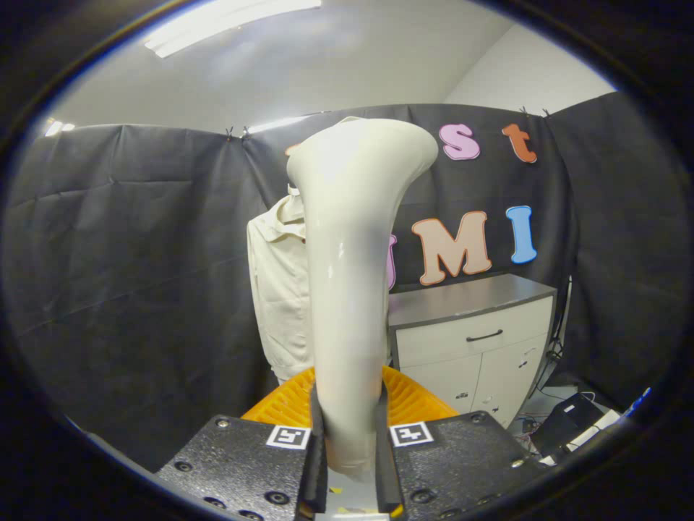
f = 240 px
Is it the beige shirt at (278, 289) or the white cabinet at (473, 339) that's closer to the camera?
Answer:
The white cabinet.
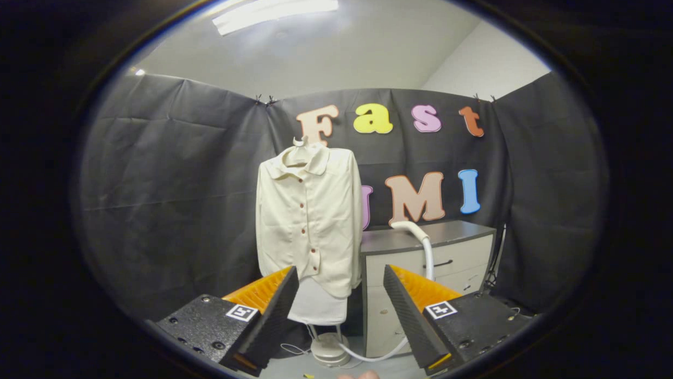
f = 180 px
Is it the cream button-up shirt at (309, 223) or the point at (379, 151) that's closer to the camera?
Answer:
The cream button-up shirt at (309, 223).
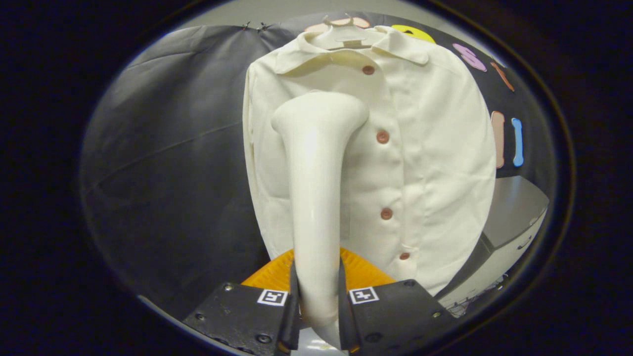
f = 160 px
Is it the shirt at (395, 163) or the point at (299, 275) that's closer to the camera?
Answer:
The point at (299, 275).
